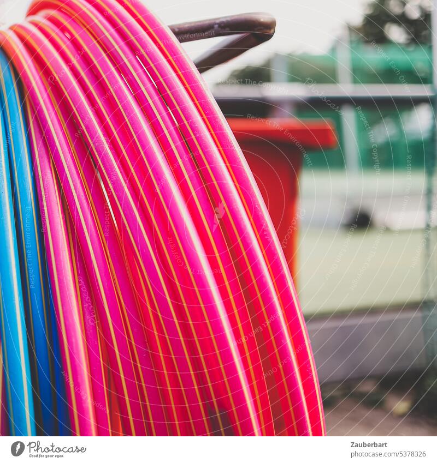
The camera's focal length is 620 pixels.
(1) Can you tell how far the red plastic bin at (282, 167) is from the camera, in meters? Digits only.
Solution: 2.526
